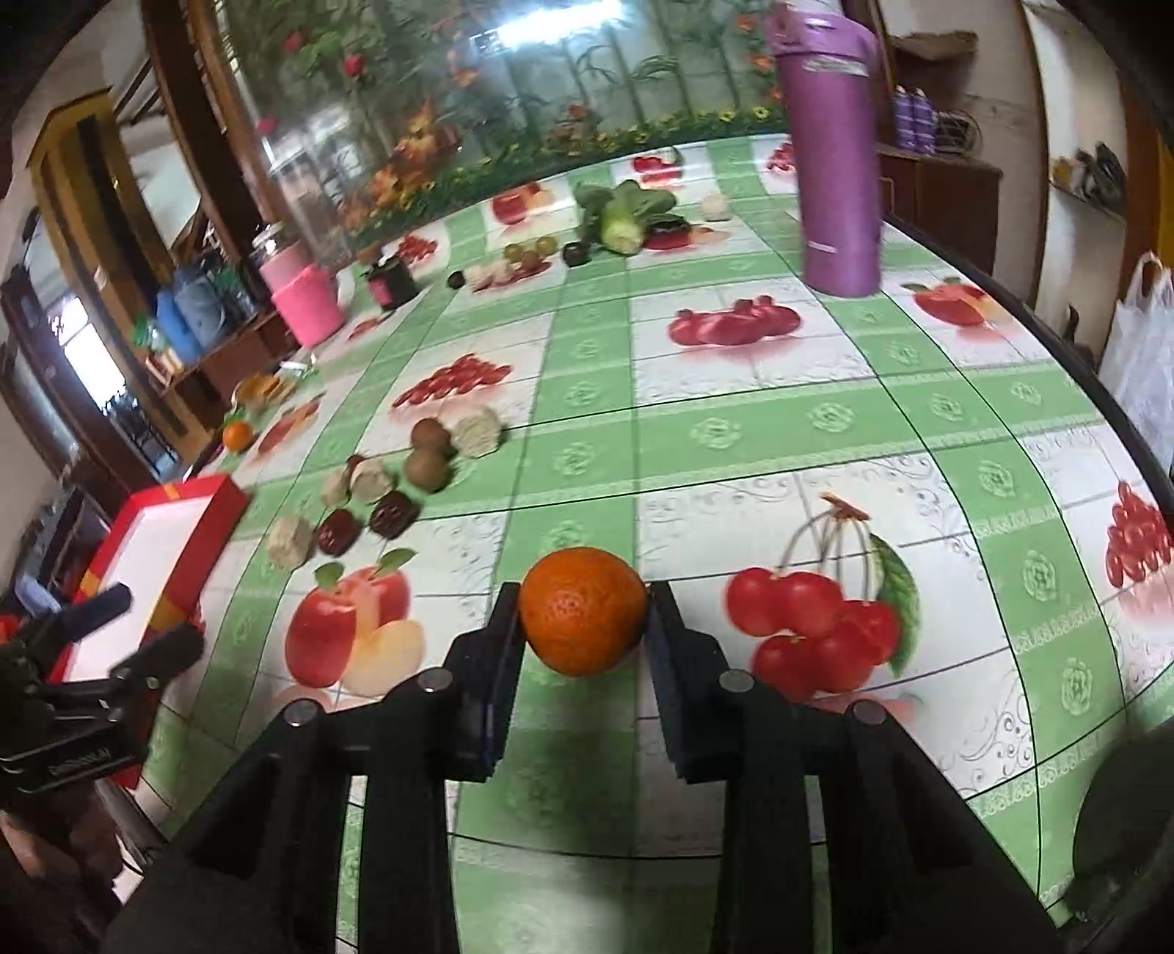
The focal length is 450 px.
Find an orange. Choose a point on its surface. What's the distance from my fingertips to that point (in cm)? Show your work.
Where the fingertips would meet: at (585, 608), depth ≈ 12.9 cm
Orange: at (580, 601), depth ≈ 10.0 cm
Forward = object depth - fingertip depth = 10.0 - 12.9 = -2.9 cm
Right of the fingertips ≈ -0.1 cm
Down from the fingertips ≈ -1.0 cm
Distance = sqrt(forward^2 + right^2 + down^2) = sqrt((-2.9)^2 + (-0.1)^2 + (-1.0)^2) = 3.1 cm
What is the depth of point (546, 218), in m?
0.54
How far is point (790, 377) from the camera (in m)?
0.21
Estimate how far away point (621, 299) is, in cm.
32.6
